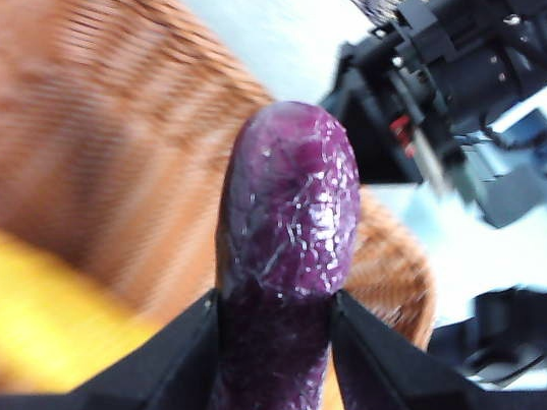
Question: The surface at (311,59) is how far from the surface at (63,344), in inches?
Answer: around 24.4 inches

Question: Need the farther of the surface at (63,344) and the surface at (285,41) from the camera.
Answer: the surface at (285,41)

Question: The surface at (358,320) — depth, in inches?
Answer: around 4.0 inches

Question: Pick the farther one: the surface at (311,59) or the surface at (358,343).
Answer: the surface at (311,59)

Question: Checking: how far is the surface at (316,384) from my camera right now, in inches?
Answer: around 4.8 inches

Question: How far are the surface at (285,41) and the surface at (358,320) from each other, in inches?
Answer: around 23.7 inches

